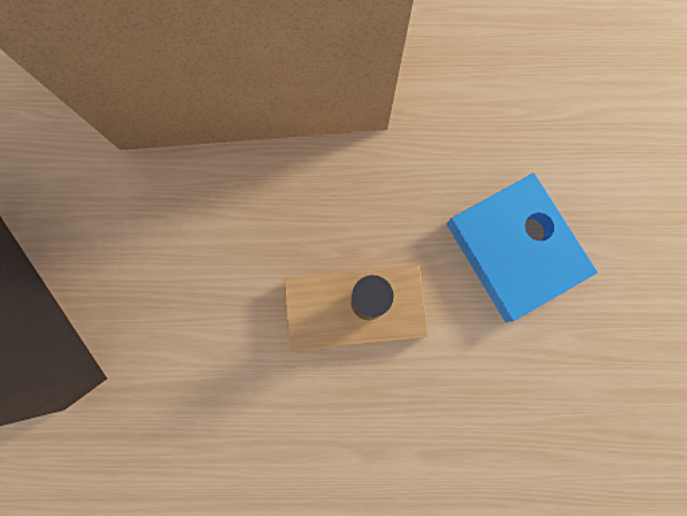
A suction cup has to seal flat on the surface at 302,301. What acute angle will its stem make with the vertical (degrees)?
0

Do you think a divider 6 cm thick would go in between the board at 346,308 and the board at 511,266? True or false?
false

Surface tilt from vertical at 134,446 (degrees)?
90

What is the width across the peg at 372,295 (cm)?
2

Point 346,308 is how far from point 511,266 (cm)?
10

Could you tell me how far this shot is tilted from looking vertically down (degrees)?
9

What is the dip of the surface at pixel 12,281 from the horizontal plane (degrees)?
90

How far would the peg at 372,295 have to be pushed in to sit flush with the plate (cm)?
4

